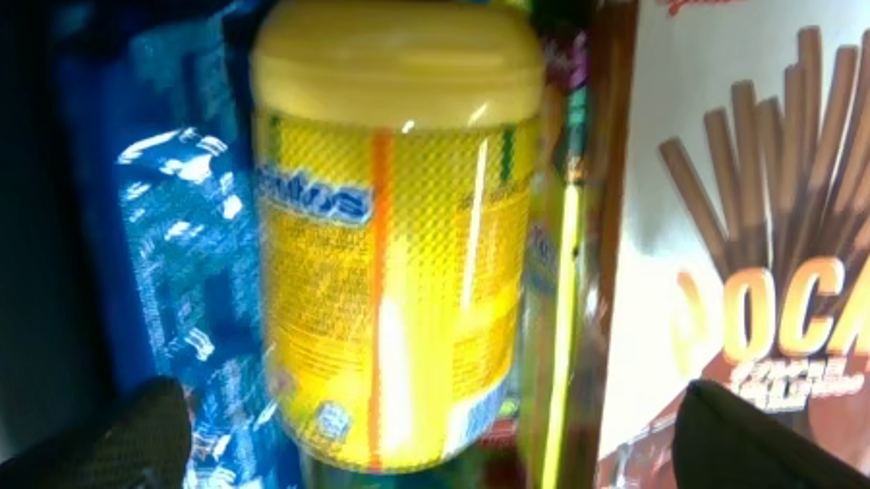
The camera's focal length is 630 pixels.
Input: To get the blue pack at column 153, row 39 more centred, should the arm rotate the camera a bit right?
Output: No.
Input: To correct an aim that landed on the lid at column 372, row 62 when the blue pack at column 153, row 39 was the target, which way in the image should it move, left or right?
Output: Left.
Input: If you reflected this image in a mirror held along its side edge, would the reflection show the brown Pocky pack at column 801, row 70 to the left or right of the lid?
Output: Left.
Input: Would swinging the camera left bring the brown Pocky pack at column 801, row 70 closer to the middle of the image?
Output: No.
